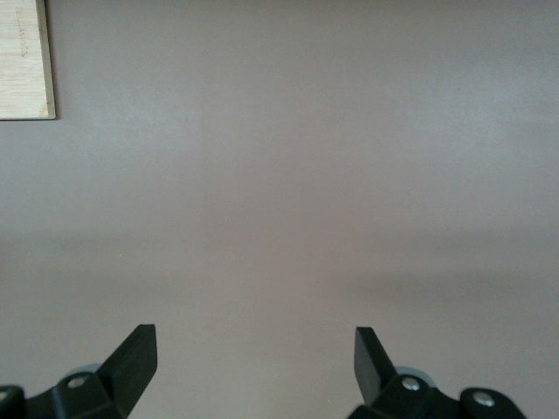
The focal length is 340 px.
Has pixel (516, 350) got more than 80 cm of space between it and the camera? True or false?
False.
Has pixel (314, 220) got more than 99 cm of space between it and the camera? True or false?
False.
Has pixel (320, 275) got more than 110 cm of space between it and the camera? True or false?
False.
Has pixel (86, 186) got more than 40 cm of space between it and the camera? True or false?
True.
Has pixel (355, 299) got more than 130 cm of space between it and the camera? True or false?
False.
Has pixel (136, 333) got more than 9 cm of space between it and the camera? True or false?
True.
